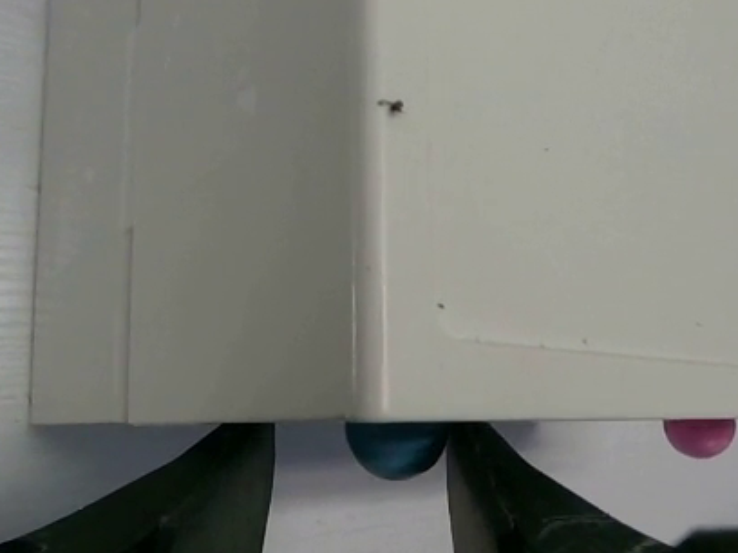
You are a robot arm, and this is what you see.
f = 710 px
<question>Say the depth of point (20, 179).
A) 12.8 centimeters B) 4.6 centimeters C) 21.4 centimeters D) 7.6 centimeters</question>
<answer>C)</answer>
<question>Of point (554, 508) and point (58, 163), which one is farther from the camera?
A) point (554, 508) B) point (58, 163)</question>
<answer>B)</answer>
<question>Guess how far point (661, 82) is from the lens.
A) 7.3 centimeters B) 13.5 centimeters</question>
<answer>B)</answer>
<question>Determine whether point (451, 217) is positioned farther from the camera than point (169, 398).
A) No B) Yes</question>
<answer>A)</answer>
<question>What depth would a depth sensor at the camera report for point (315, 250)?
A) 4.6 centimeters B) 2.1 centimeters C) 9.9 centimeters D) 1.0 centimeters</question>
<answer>C)</answer>
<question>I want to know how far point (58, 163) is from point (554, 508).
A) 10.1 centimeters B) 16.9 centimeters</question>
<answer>B)</answer>
